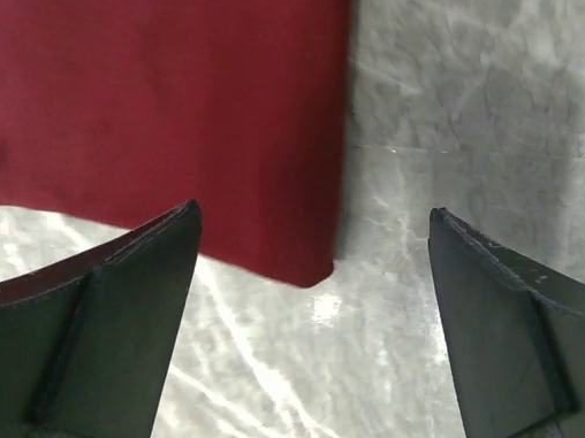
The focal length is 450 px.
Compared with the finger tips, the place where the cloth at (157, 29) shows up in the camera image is higher.
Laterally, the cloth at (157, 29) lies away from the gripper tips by 0.07 metres to the left.
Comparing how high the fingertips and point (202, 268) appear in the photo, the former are higher.
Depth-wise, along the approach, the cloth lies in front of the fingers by 0.09 metres.
